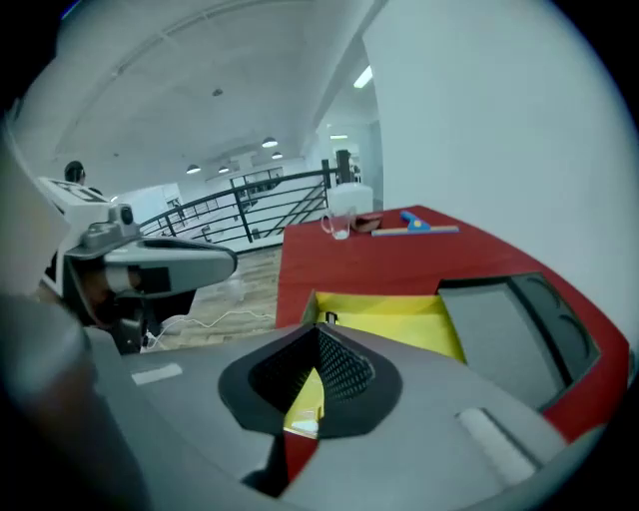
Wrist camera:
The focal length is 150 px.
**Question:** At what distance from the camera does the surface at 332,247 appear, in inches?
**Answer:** around 19.9 inches

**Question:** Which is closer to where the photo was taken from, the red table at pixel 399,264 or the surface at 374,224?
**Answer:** the red table at pixel 399,264

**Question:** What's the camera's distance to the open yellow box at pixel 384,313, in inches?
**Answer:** around 10.0 inches

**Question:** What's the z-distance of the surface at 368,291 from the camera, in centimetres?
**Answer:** around 31.2 centimetres

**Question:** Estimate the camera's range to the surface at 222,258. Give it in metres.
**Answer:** around 0.110 metres

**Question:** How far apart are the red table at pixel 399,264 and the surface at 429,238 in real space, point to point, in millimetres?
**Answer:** around 209 millimetres

